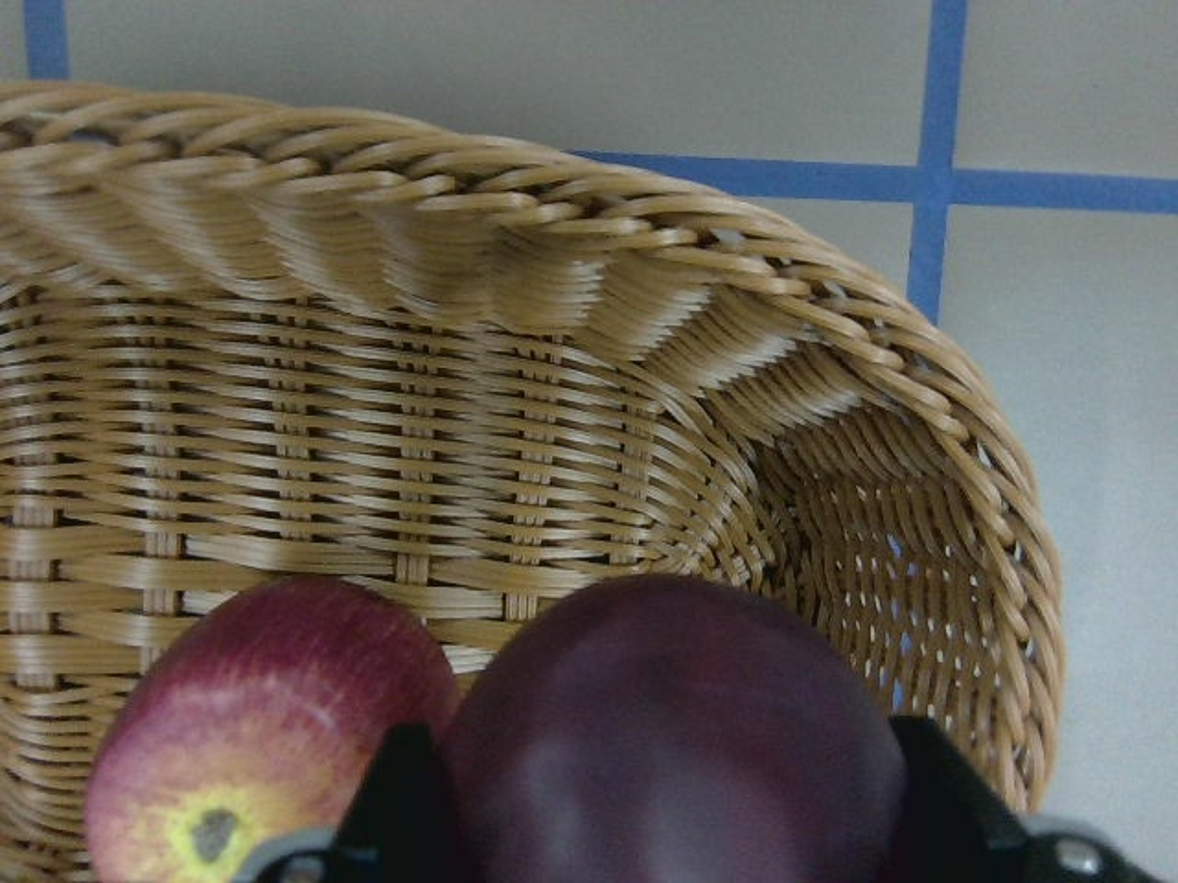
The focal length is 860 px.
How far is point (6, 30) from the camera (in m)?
0.212
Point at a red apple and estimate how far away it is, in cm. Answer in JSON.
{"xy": [243, 744], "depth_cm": 16.7}
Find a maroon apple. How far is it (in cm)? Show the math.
Pixel: (669, 731)
Opposite edges: (450, 729), (889, 729)
Span in the image = 889 - 450 = 439 px
True span: about 7.2 cm
Distance = focal length * true span / span in the image = 860 * 7.2 / 439 = 14.1 cm
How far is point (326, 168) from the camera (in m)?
0.160
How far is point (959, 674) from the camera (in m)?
0.208
